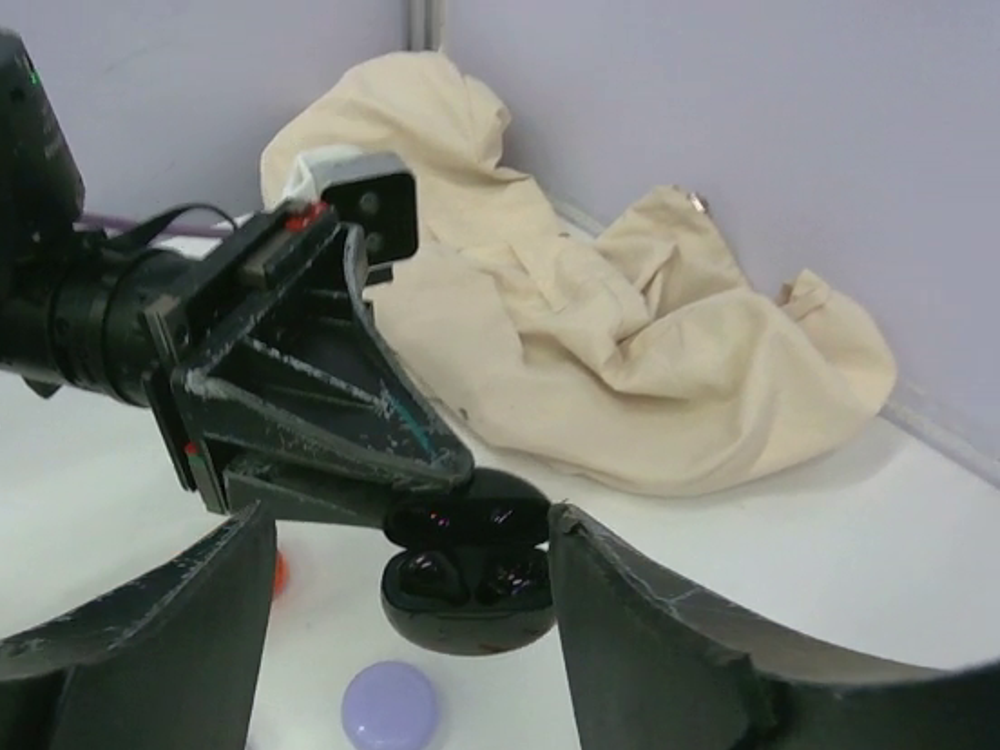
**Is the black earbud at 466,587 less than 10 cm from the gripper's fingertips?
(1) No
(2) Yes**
2

